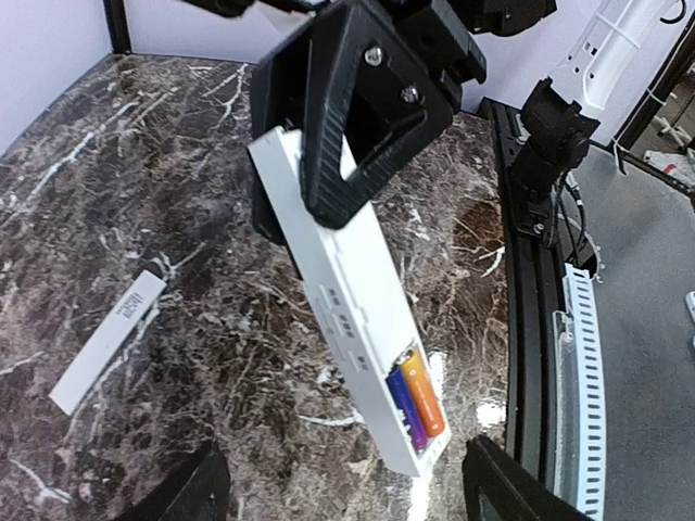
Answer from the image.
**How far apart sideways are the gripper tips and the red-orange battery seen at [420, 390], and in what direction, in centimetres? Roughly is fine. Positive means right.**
+3

